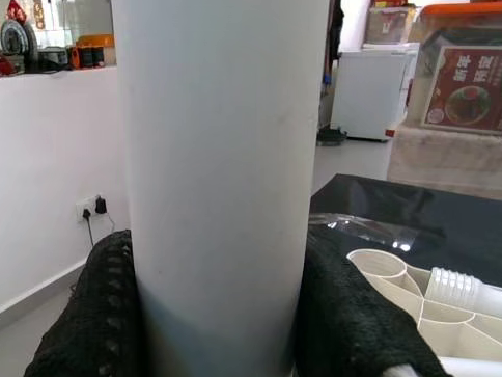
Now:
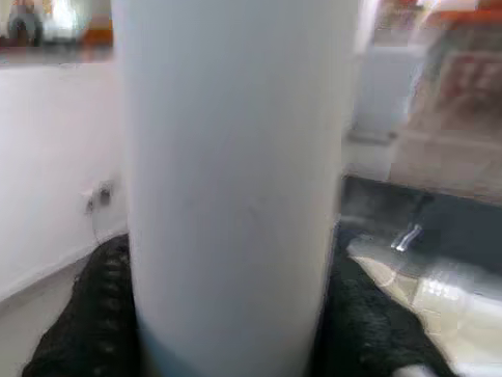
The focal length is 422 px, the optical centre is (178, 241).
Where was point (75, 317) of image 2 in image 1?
on the gripper
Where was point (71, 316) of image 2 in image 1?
on the gripper
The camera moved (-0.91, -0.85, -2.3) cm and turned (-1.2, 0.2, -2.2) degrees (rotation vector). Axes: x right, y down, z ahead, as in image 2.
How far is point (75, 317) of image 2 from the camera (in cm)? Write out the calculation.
In image 1: it moves with the camera, so can't triangulate
Depth by eye ≈ 6.6 cm
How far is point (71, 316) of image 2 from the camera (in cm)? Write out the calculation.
In image 1: it moves with the camera, so can't triangulate
Depth by eye ≈ 6.7 cm
